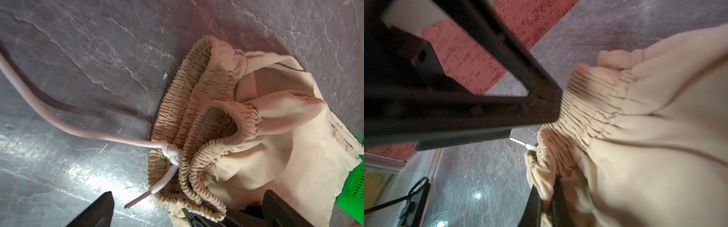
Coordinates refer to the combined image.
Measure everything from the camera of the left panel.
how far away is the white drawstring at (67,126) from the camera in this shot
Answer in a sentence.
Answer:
The white drawstring at (67,126) has a depth from the camera of 11.6 cm.
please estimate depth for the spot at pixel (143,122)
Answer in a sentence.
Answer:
From where the picture was taken, the spot at pixel (143,122) is about 13.8 cm away.
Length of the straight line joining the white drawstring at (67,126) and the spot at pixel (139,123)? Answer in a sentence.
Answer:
The distance separating the white drawstring at (67,126) and the spot at pixel (139,123) is roughly 5.2 cm.
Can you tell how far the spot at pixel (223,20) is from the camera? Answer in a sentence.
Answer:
The spot at pixel (223,20) sits 14.8 cm from the camera.
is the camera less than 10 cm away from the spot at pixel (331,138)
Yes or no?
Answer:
No
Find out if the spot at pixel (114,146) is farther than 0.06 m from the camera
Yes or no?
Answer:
Yes
